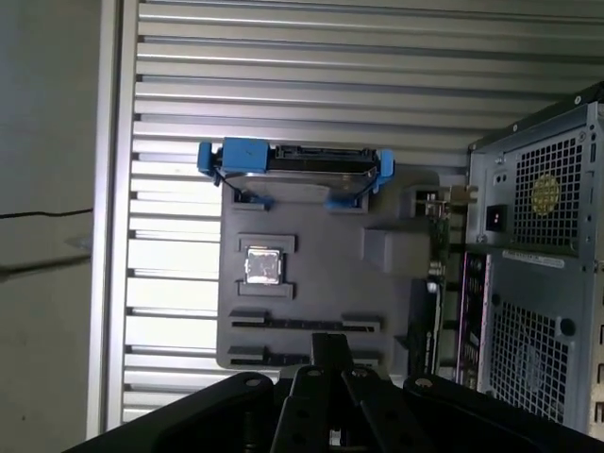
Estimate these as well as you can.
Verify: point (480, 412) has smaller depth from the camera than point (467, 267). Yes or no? Yes
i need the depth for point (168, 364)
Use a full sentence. The depth of point (168, 364) is 0.381 meters.
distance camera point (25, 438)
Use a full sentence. From where the picture was taken, point (25, 438) is about 1.203 meters away.
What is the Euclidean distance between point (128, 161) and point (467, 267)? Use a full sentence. As the crow flies, point (128, 161) to point (467, 267) is 0.354 meters.
